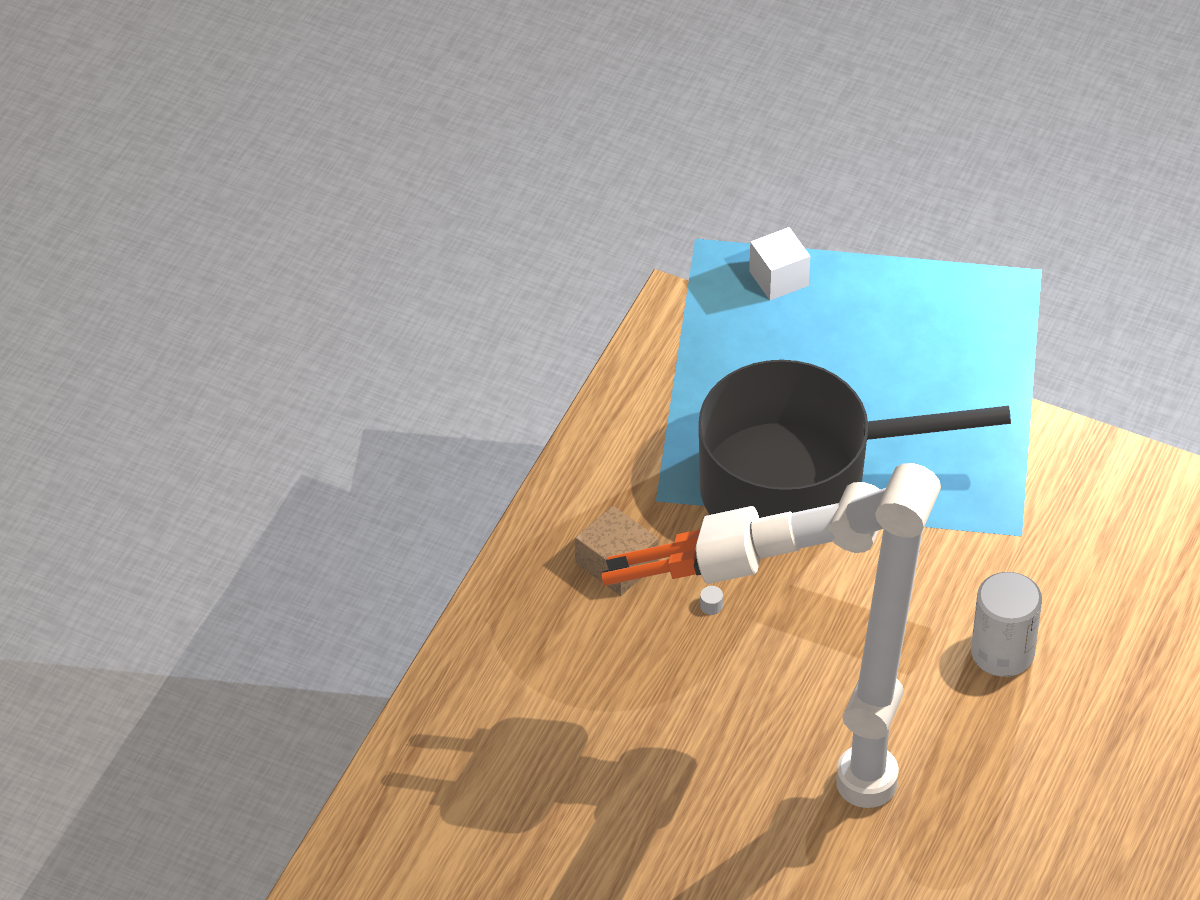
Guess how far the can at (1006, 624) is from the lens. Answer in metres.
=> 4.54 m.
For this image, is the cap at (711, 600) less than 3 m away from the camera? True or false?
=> False.
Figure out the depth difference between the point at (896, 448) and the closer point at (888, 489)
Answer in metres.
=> 0.73 m.
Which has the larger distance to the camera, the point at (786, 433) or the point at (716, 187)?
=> The point at (716, 187).
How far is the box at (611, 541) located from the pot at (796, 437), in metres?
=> 0.30 m.
